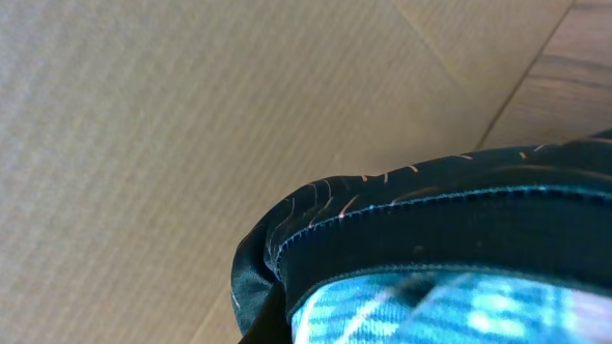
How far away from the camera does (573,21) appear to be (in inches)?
12.64

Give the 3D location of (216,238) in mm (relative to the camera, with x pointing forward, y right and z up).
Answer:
(234, -61, -46)

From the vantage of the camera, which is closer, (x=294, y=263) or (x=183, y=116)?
(x=294, y=263)

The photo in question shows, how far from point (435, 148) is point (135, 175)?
0.246m

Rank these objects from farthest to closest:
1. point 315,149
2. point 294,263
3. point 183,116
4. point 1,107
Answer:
point 315,149, point 183,116, point 1,107, point 294,263

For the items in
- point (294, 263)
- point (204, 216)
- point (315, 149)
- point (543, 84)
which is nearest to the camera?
point (294, 263)

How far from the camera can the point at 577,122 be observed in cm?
28.4

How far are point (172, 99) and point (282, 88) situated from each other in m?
0.066

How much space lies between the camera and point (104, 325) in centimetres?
21.8

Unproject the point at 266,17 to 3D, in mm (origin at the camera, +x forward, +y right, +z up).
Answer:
(193, -23, 89)

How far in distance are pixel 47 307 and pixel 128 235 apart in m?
0.058

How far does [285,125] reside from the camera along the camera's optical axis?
226 mm

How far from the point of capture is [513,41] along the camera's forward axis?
30.8 cm

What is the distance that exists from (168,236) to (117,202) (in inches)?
1.51

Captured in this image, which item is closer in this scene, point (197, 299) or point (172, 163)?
point (172, 163)

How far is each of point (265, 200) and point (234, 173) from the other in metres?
0.032

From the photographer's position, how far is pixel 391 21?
9.24 inches

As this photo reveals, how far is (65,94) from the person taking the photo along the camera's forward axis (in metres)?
0.162

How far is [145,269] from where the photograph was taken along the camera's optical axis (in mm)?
218

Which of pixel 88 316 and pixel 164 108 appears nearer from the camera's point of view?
pixel 164 108

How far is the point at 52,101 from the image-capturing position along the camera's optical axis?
6.32 inches

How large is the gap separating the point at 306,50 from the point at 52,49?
130 millimetres

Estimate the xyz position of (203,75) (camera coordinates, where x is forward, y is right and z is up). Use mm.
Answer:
(189, -57, 54)
